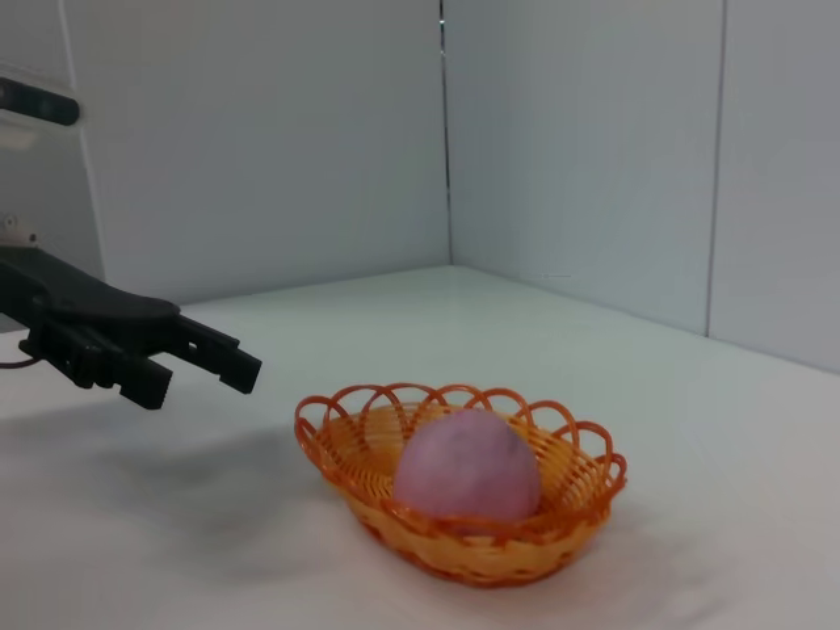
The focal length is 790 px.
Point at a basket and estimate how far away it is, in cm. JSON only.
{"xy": [355, 449], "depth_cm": 41.9}
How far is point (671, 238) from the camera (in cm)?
66.7
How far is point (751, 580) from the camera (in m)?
0.33
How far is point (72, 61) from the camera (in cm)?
73.6
